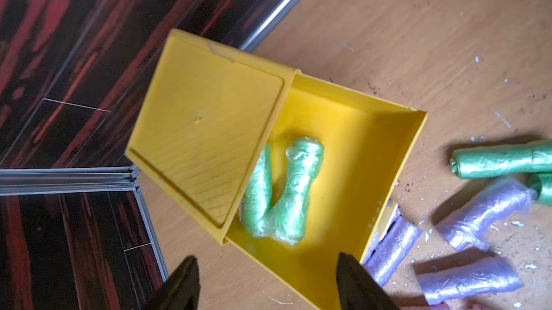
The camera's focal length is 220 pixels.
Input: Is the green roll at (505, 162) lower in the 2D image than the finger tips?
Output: No.
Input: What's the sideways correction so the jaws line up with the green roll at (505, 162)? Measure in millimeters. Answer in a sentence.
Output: The left/right displacement of the green roll at (505, 162) relative to the tool tip is 310 millimeters right.
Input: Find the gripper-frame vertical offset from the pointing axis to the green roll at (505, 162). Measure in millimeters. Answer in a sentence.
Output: The gripper's vertical error to the green roll at (505, 162), expressed in its own frame, is 61 millimeters down.
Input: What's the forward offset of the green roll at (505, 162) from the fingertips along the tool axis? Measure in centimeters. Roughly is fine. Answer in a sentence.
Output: The approach-axis offset between the TCP and the green roll at (505, 162) is 18 centimeters.
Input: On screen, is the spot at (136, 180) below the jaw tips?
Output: No.
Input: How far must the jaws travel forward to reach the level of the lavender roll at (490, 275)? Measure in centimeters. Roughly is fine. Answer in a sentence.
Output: Projected onto the approach axis, the distance from the fingertips to the lavender roll at (490, 275) comes to 11 centimeters.
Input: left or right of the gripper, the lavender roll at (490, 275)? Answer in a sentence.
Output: Compared with the jaws, the lavender roll at (490, 275) is off to the right.
